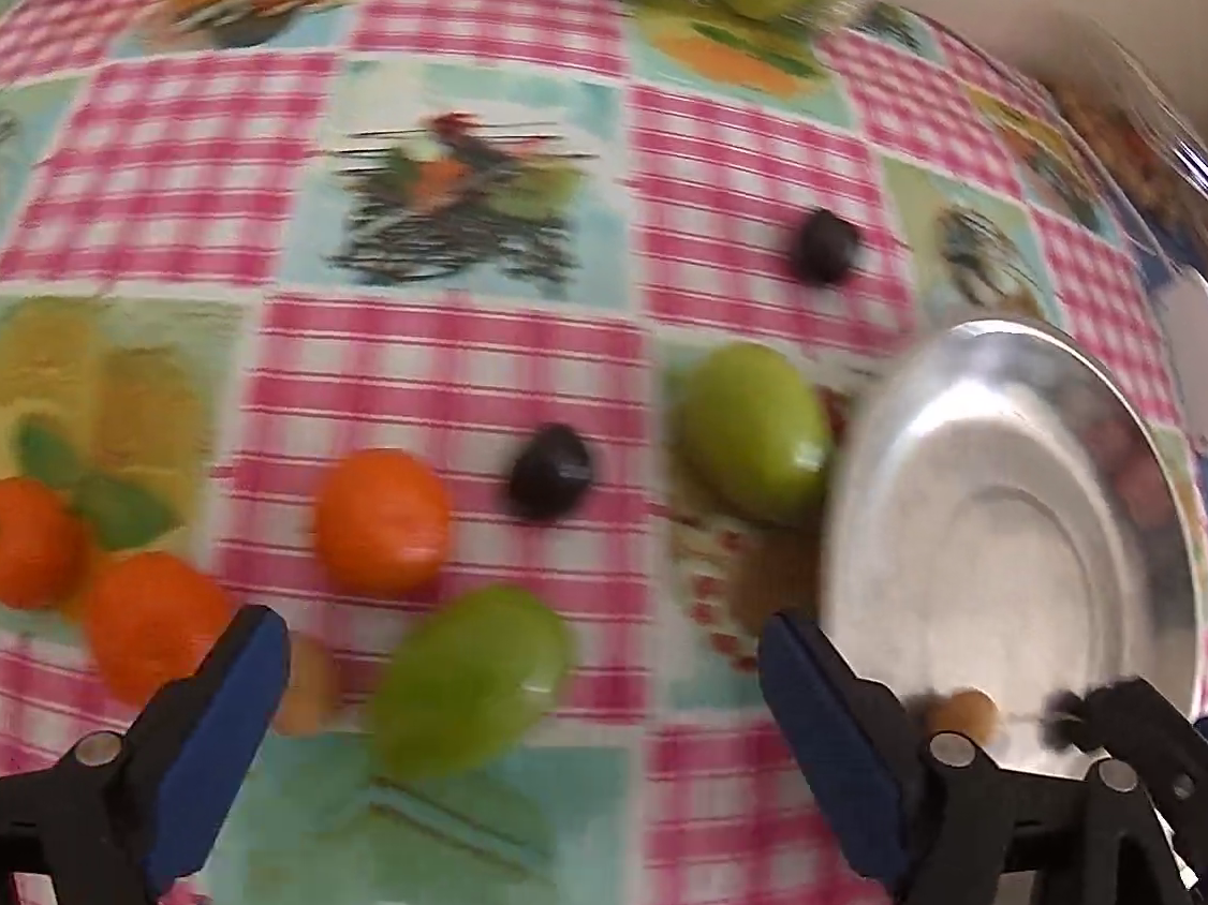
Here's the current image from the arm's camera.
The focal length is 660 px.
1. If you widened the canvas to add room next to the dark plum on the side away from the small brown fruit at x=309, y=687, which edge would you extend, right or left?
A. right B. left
A.
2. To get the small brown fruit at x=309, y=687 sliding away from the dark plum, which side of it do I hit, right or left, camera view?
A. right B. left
A.
